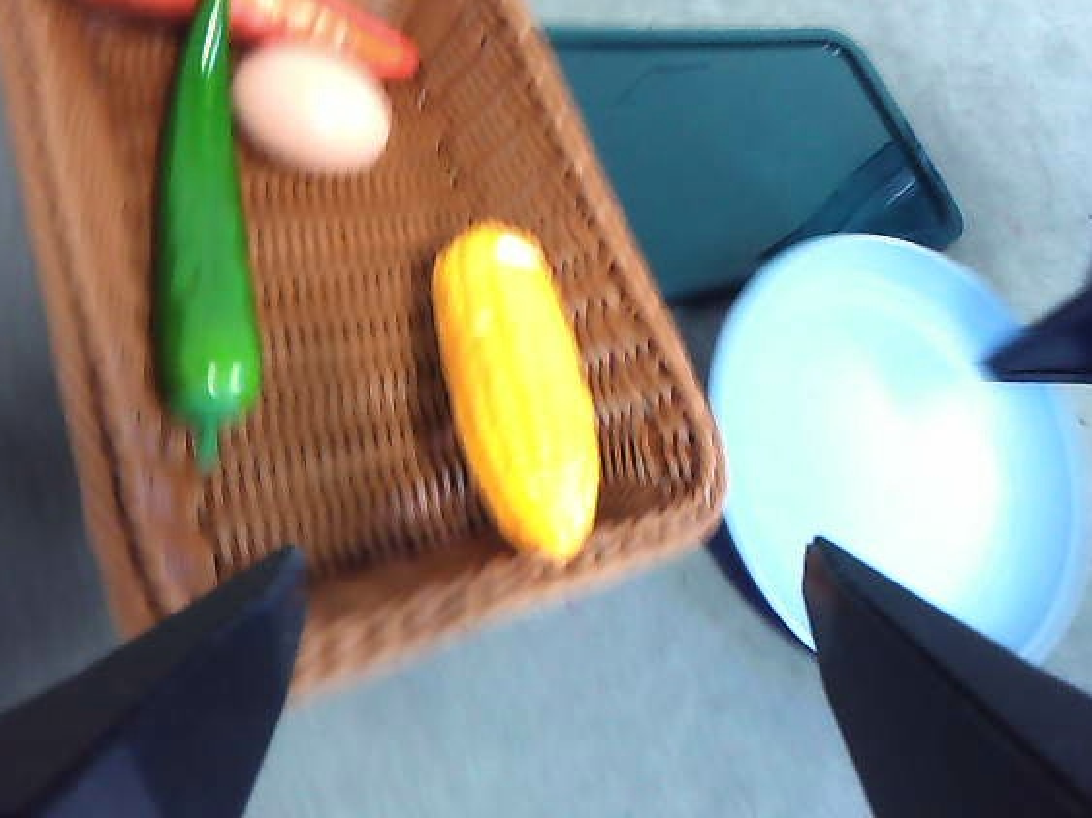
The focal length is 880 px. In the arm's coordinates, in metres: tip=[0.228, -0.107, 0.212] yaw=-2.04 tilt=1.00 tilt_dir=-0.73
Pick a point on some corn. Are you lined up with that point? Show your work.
Corn: at (524, 409)
Going straight down, the gripper lands at: (334, 779)
Gap right in the picture: about 0.032 m
Gap up in the picture: about 0.094 m
Picture right, in the arm's axes = (cos(yaw), sin(yaw)) = (cos(-2.04), sin(-2.04)) = (-0.452, -0.892)
Picture up, in the arm's axes = (-sin(yaw), cos(yaw)) = (0.892, -0.452)
Move = gap right * picture right + gap up * picture up = 0.032 * (-0.452, -0.892) + 0.094 * (0.892, -0.452) = (0.069, -0.071) m
Goal = tip + move = (0.228, -0.107) + (0.069, -0.071) = (0.297, -0.178) m
Distance to move = sqrt(0.069^2 + (-0.071)^2) = 0.099 m
Lined up (within 0.02 m)? 0.099 >= 0.02, so no
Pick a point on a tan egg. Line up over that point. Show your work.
Tan egg: at (313, 109)
Going straight down, the gripper lands at: (334, 779)
Gap right in the picture: about -0.048 m
Gap up in the picture: about 0.214 m
Picture right, in the arm's axes = (cos(yaw), sin(yaw)) = (cos(-2.04), sin(-2.04)) = (-0.452, -0.892)
Picture up, in the arm's axes = (-sin(yaw), cos(yaw)) = (0.892, -0.452)
Move = gap right * picture right + gap up * picture up = -0.048 * (-0.452, -0.892) + 0.214 * (0.892, -0.452) = (0.213, -0.054) m
Goal = tip + move = (0.228, -0.107) + (0.213, -0.054) = (0.441, -0.161) m
Distance to move = sqrt(0.213^2 + (-0.054)^2) = 0.220 m
Lined up to begin with (within 0.02 m)? 0.220 >= 0.02, so no
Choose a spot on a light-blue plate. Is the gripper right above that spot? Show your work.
Light-blue plate: at (873, 439)
Going straight down, the gripper lands at: (334, 779)
Gap right in the picture: about 0.240 m
Gap up in the picture: about 0.162 m
Picture right, in the arm's axes = (cos(yaw), sin(yaw)) = (cos(-2.04), sin(-2.04)) = (-0.452, -0.892)
Picture up, in the arm's axes = (-sin(yaw), cos(yaw)) = (0.892, -0.452)
Move = gap right * picture right + gap up * picture up = 0.240 * (-0.452, -0.892) + 0.162 * (0.892, -0.452) = (0.036, -0.287) m
Goal = tip + move = (0.228, -0.107) + (0.036, -0.287) = (0.264, -0.394) m
Distance to move = sqrt(0.036^2 + (-0.287)^2) = 0.289 m
Lined up (within 0.02 m)? 0.289 >= 0.02, so no
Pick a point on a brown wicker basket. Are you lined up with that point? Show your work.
Brown wicker basket: at (342, 468)
Going straight down, the gripper lands at: (334, 779)
Gap right in the picture: about -0.013 m
Gap up in the picture: about 0.095 m
Picture right, in the arm's axes = (cos(yaw), sin(yaw)) = (cos(-2.04), sin(-2.04)) = (-0.452, -0.892)
Picture up, in the arm's axes = (-sin(yaw), cos(yaw)) = (0.892, -0.452)
Move = gap right * picture right + gap up * picture up = -0.013 * (-0.452, -0.892) + 0.095 * (0.892, -0.452) = (0.091, -0.031) m
Goal = tip + move = (0.228, -0.107) + (0.091, -0.031) = (0.319, -0.138) m
Distance to move = sqrt(0.091^2 + (-0.031)^2) = 0.096 m
Lined up (within 0.02 m)? 0.096 >= 0.02, so no
